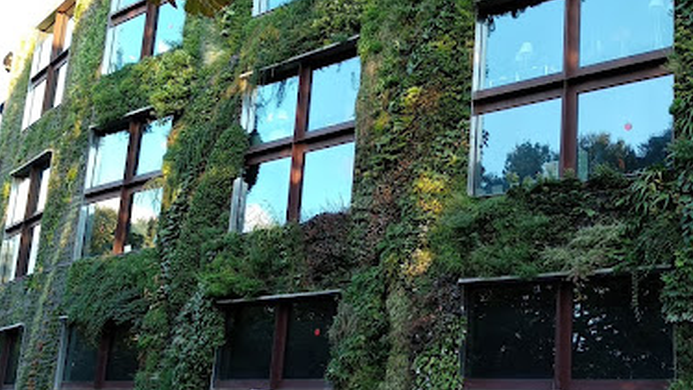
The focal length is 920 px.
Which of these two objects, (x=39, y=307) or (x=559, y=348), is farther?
(x=39, y=307)

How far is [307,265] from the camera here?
65.5 ft

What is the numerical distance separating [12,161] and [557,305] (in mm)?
25380

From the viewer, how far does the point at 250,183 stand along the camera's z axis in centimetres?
2299

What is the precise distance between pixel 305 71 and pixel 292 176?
264 cm

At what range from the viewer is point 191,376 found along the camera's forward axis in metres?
21.4

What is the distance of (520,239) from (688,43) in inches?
171

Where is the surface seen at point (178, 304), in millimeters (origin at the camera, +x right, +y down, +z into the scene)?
(-4122, 2686, 22768)

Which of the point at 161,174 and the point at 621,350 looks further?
the point at 161,174

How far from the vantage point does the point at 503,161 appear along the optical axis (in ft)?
57.4

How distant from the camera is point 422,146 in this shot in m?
18.5

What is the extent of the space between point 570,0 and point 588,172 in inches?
137

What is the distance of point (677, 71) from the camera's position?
601 inches

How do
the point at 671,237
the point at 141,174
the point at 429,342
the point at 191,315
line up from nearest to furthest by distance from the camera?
1. the point at 671,237
2. the point at 429,342
3. the point at 191,315
4. the point at 141,174

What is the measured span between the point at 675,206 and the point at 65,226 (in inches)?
783

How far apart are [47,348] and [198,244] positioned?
7463 millimetres

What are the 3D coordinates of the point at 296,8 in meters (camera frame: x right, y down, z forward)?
(-1.20, -4.53, 22.76)

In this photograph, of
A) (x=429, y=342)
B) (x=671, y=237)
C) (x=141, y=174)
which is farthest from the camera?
(x=141, y=174)

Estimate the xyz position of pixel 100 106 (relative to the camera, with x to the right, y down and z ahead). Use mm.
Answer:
(-7408, -2662, 28448)

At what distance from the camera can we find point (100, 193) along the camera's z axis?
27905 mm

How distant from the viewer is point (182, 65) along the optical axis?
25.8 m

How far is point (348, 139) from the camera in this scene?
20.8 meters

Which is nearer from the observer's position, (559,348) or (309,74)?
(559,348)
